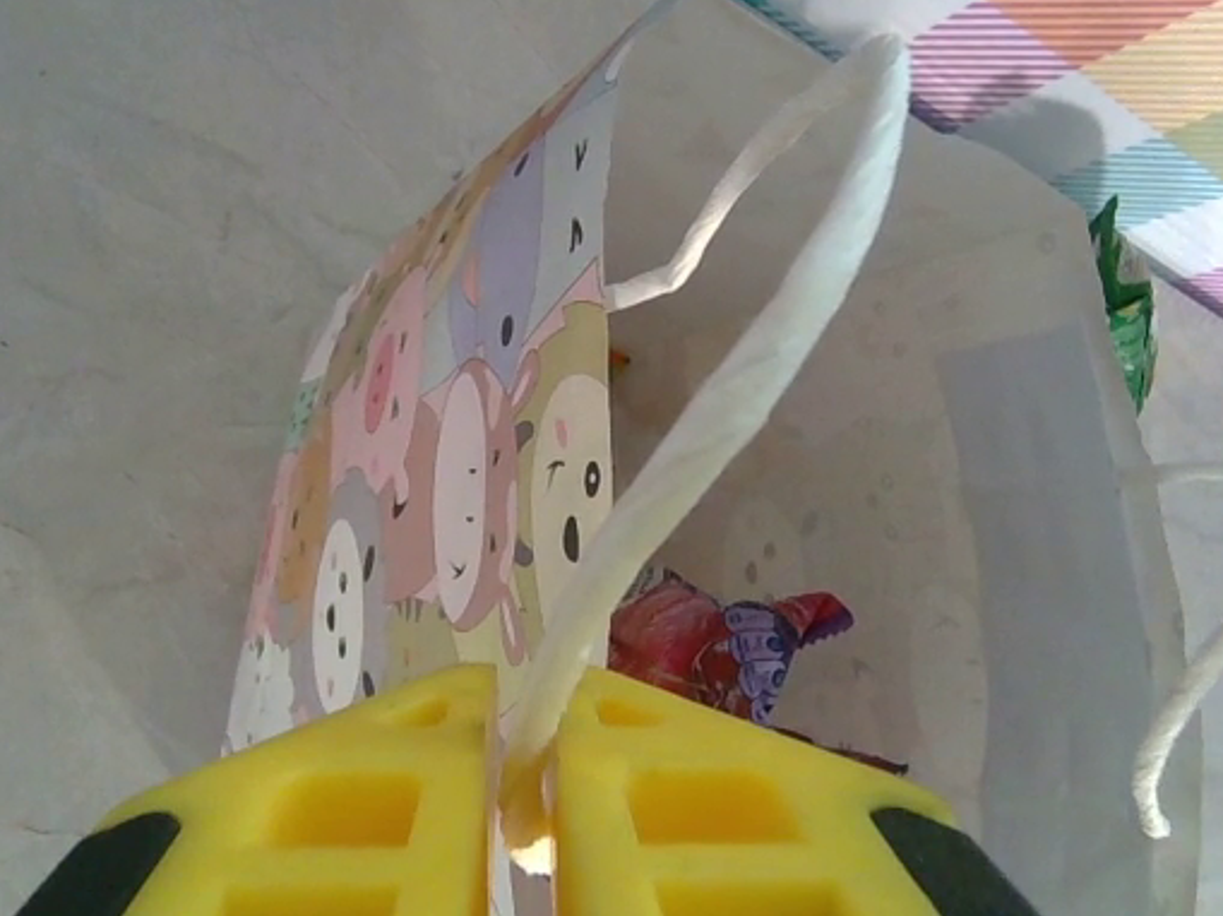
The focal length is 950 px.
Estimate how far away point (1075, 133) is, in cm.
62.8
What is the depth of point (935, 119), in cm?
64.7
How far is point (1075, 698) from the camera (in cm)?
21.8
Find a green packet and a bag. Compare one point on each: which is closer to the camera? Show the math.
Green packet: at (1123, 270), depth ≈ 58.7 cm
Bag: at (926, 484), depth ≈ 25.9 cm
Depths: 25.9 < 58.7
Closer: bag
